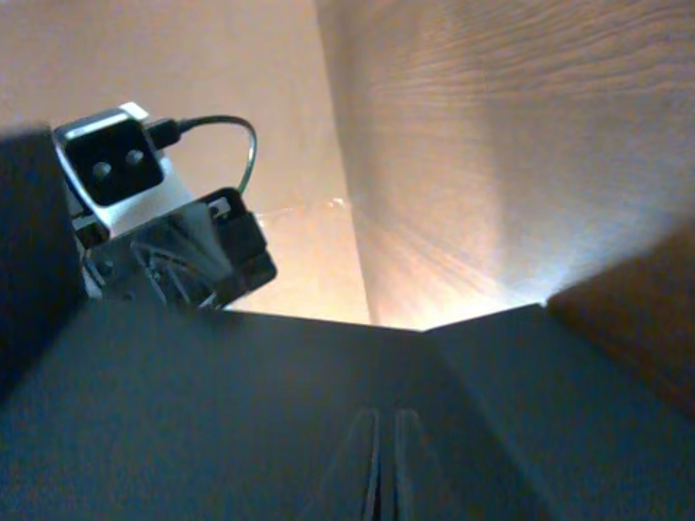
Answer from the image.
Say which is more distant from the camera: pixel (x=471, y=248) or pixel (x=513, y=34).
pixel (x=471, y=248)
distance from pixel (x=513, y=34) to pixel (x=523, y=78)?
0.027 meters
depth of pixel (x=582, y=431)
0.182 meters
Pick the farther one: pixel (x=317, y=36) or pixel (x=558, y=122).
pixel (x=317, y=36)
i need the depth for pixel (x=523, y=78)
0.263 meters
What is the depth value of pixel (x=358, y=350)?
0.235 meters
